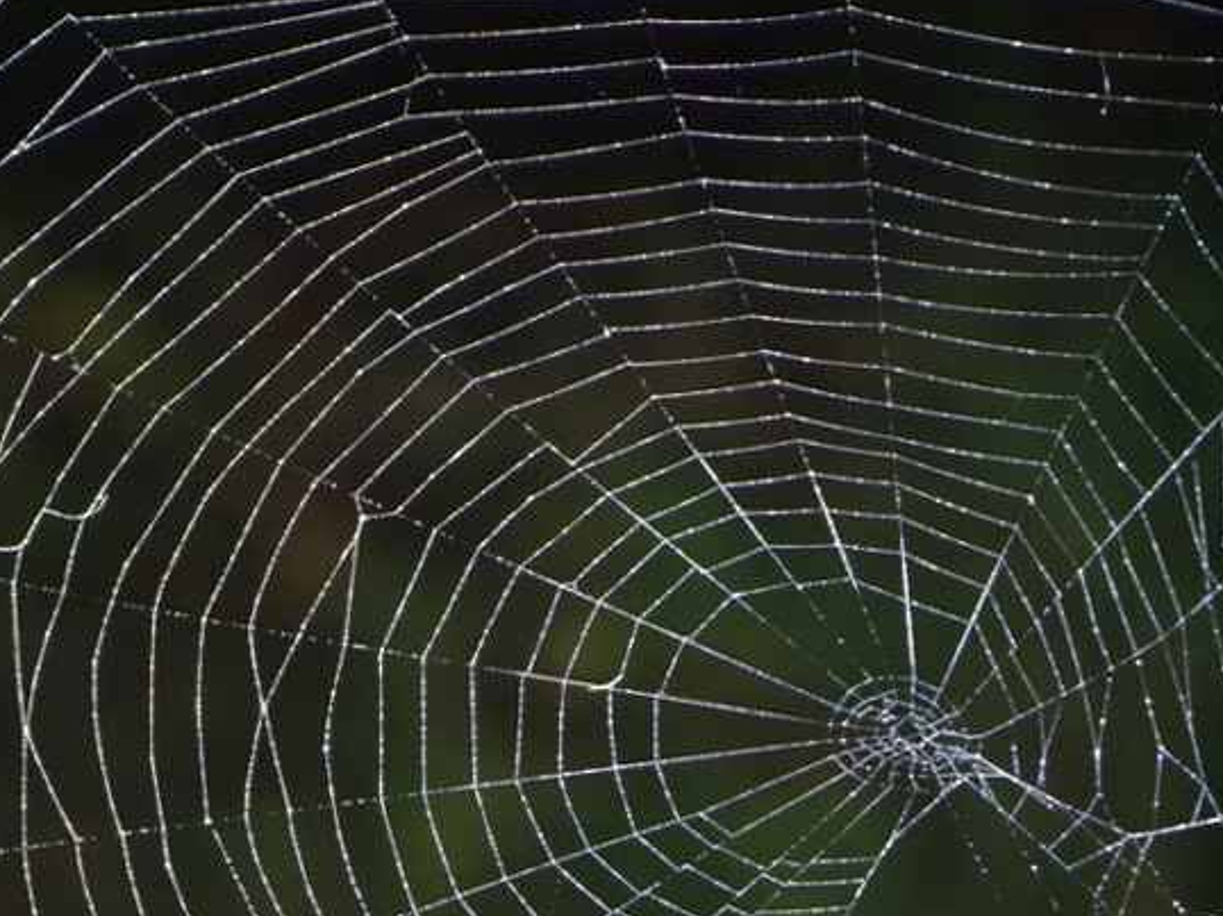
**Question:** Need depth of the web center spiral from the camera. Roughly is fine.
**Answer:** about 40 centimeters

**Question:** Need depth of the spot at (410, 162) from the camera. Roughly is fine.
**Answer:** about 38 centimeters

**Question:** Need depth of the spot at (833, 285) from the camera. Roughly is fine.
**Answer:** about 38 centimeters

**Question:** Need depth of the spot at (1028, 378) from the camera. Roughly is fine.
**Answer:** about 38 centimeters

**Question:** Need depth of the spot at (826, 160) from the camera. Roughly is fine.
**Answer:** about 37 centimeters

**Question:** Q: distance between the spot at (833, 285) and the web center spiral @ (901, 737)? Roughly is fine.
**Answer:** about 7 centimeters

